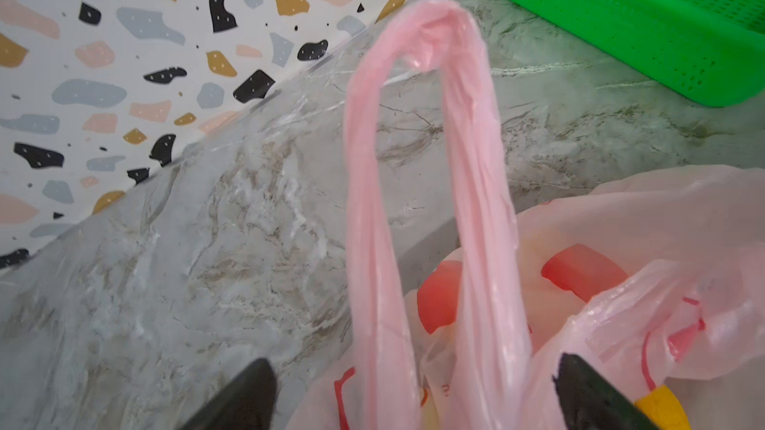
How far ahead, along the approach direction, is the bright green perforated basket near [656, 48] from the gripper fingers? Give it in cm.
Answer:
25.0
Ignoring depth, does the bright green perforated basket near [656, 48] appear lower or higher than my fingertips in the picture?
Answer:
higher
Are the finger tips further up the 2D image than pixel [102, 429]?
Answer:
yes
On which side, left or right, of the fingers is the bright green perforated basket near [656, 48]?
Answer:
right
